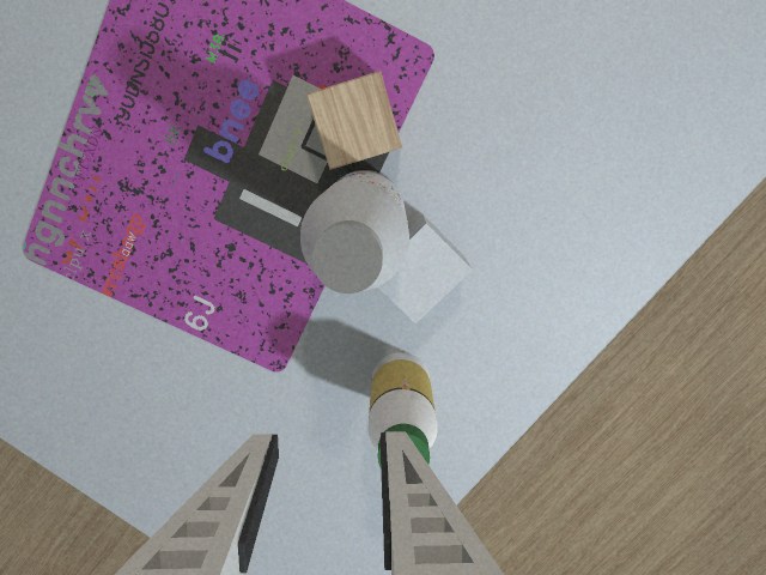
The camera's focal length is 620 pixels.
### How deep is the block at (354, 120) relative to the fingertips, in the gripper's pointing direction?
26.1 centimetres

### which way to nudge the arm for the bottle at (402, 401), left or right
right

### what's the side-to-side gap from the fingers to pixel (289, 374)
left by 5.2 centimetres

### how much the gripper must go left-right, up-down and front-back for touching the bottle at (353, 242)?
right by 0.3 centimetres, up by 2.5 centimetres, forward by 12.8 centimetres

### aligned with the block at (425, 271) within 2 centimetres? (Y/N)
N

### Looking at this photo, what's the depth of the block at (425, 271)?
39.9 centimetres

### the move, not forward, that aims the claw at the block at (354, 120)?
right by 0.1 centimetres, up by 7.7 centimetres

